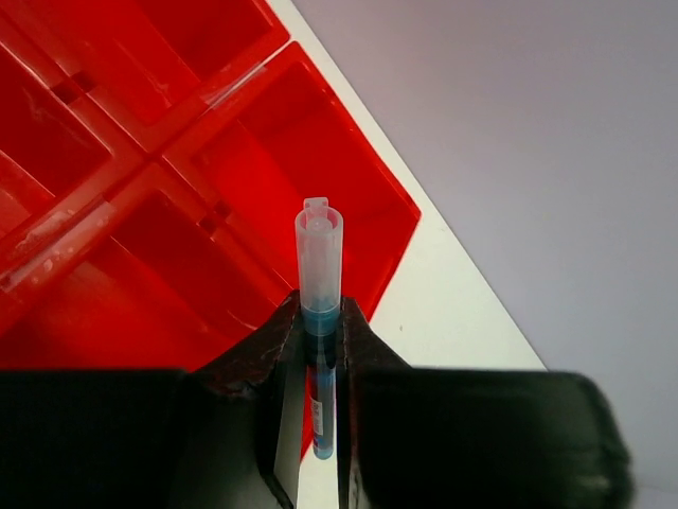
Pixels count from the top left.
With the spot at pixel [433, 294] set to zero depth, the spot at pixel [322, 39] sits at -5.8 centimetres.
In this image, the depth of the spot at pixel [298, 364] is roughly 11.3 centimetres.
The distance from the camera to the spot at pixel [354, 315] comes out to 12.1 centimetres.
